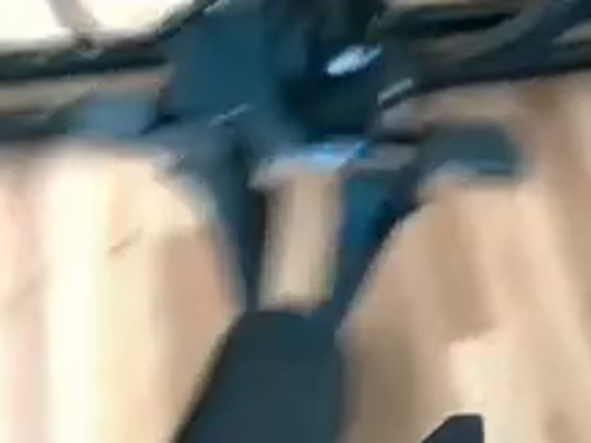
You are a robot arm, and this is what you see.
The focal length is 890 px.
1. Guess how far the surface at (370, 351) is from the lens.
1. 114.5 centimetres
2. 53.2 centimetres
2. 53.2 centimetres
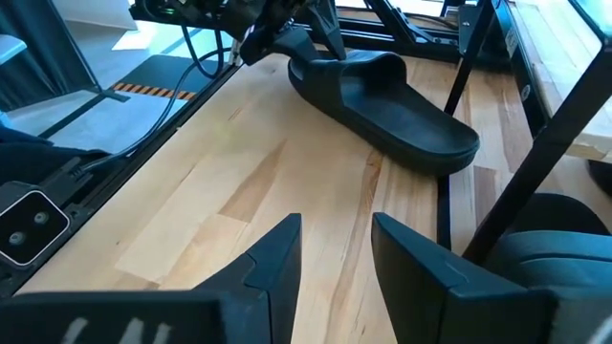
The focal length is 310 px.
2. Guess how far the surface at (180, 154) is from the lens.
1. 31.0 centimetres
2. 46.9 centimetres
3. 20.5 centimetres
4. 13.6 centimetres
1. 31.0 centimetres
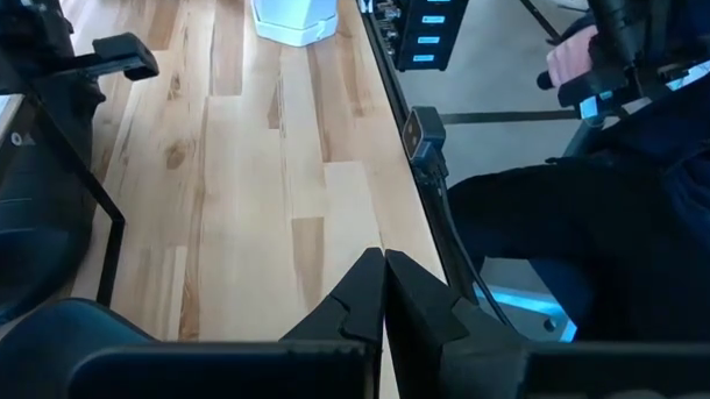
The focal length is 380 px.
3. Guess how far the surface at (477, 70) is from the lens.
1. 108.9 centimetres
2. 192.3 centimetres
2. 192.3 centimetres
